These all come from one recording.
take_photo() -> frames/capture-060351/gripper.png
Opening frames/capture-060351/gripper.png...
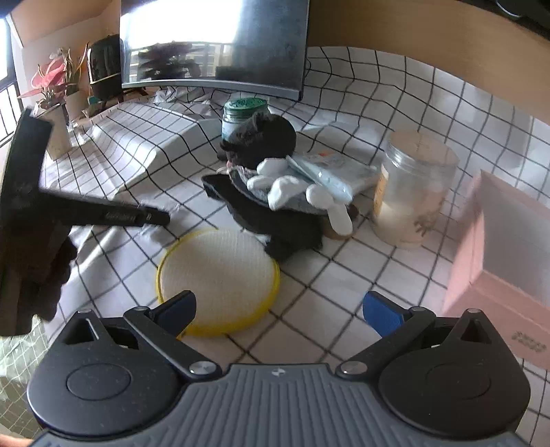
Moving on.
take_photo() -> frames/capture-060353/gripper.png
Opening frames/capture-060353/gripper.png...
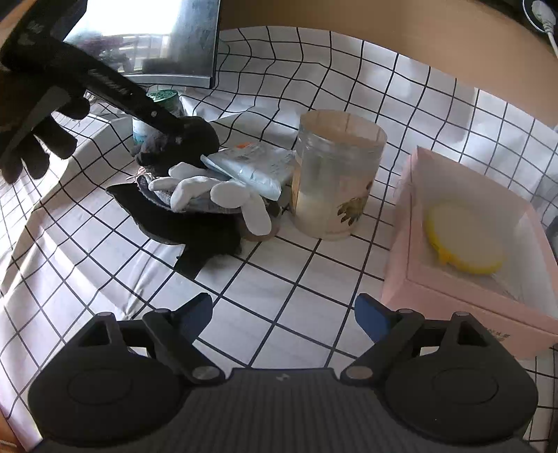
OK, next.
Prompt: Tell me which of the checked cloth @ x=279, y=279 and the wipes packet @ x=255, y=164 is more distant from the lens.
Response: The wipes packet sits farther back.

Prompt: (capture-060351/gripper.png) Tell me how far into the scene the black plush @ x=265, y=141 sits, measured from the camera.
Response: It's 27.9cm away.

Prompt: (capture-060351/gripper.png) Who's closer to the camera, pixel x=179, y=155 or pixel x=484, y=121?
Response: It's pixel x=484, y=121.

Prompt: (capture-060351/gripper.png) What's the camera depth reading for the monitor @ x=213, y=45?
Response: Somewhere near 37.8cm.

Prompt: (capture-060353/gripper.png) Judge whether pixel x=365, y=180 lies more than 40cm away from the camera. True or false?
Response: False

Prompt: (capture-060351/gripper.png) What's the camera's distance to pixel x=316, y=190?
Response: I'd estimate 22.7cm.

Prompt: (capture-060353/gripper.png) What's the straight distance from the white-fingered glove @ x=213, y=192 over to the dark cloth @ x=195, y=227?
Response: Estimated: 3.3cm.

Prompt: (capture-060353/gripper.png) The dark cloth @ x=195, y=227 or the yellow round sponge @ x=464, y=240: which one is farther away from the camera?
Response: The farther one is the yellow round sponge.

